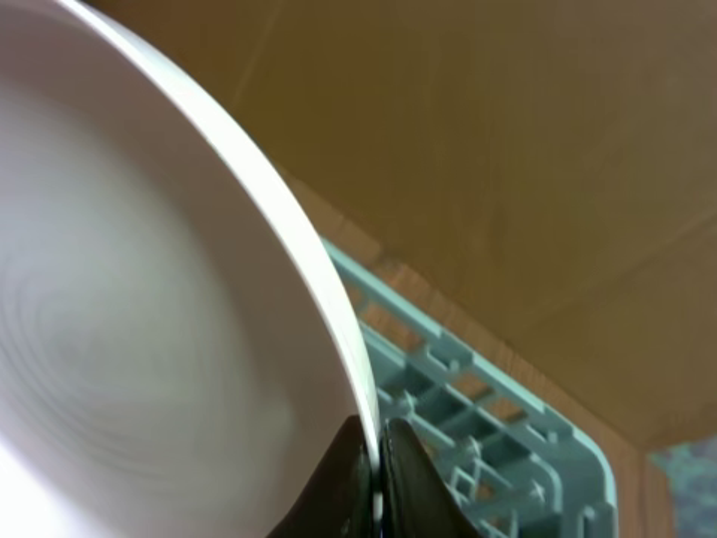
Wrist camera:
What distance separates the spot at (551, 387) from the camera? Use a full sentence.
The camera's distance to the spot at (551, 387) comes out to 515 millimetres.
Along the viewing direction, how far away is the spot at (268, 23)? Use a full sentence.
The spot at (268, 23) has a depth from the camera of 411 millimetres.
what depth is the spot at (139, 420) at
Use a full sentence.
Measured from the camera, the spot at (139, 420) is 127 millimetres away.
depth of the spot at (508, 145)
Tell me briefly.
The spot at (508, 145) is at a depth of 393 millimetres.
For this image, determine the depth of the spot at (359, 268). Use a full sentence.
Measured from the camera, the spot at (359, 268) is 324 millimetres away.
